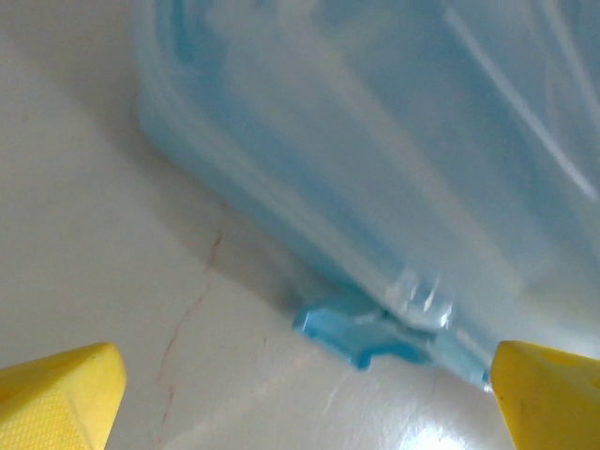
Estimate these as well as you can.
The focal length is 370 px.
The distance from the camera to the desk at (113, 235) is 13 centimeters.
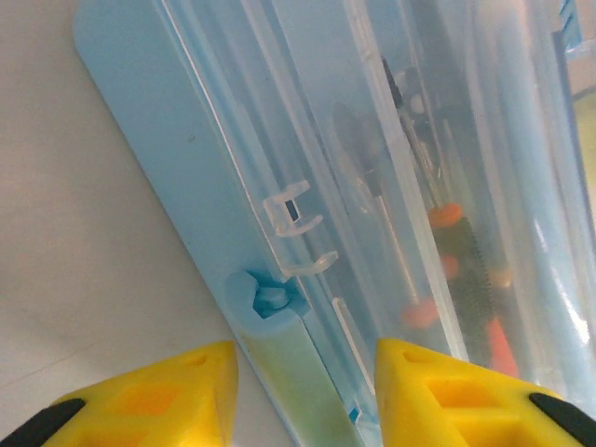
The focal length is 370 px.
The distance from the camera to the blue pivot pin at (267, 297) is 9 centimeters.
